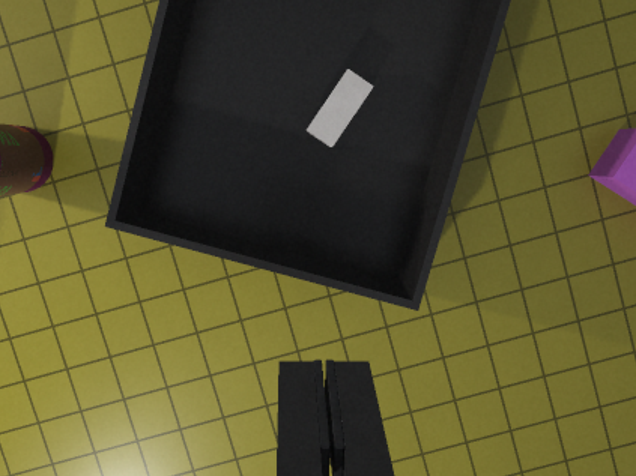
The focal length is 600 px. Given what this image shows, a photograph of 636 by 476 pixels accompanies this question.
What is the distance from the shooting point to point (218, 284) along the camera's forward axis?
0.399 m

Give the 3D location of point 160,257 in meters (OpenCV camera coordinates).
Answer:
(-0.105, 0.013, 0.395)

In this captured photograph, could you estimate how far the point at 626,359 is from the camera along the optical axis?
0.415 metres

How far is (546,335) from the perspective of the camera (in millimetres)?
411

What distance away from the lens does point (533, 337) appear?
41.1 cm

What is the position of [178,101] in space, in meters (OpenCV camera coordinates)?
(-0.090, -0.088, 0.378)

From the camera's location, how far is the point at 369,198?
39.1 cm

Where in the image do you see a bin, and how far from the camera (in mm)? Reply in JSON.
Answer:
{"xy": [284, 32], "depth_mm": 374}

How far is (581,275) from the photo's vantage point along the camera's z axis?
40.6cm

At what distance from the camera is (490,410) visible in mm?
418

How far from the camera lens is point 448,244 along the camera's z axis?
40.0 cm

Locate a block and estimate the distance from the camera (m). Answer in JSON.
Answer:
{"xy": [340, 108], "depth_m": 0.363}
